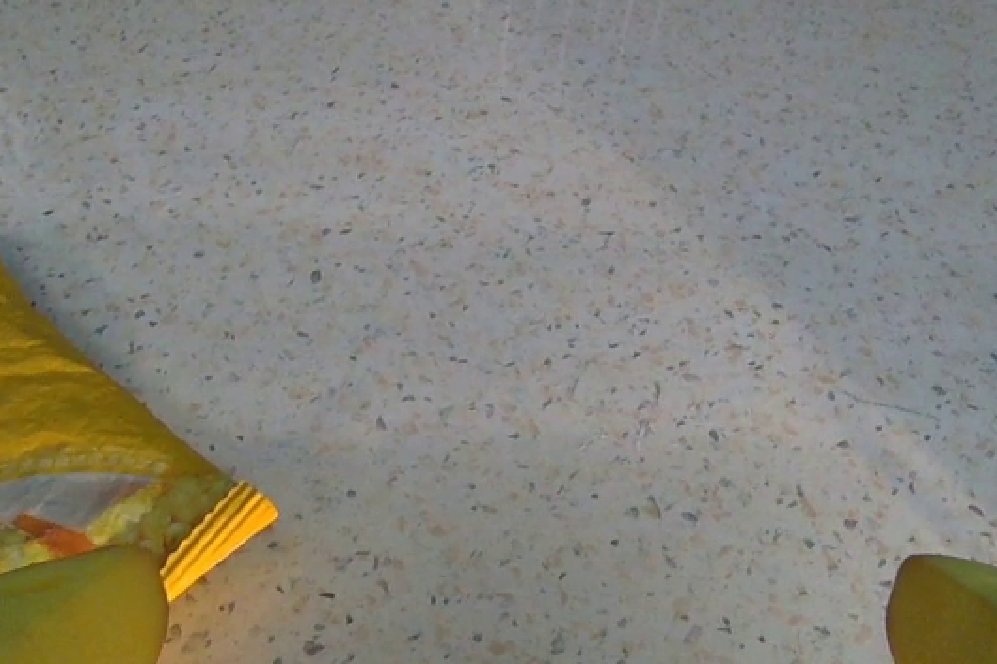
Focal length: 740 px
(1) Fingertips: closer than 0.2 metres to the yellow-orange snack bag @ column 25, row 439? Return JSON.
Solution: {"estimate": true}
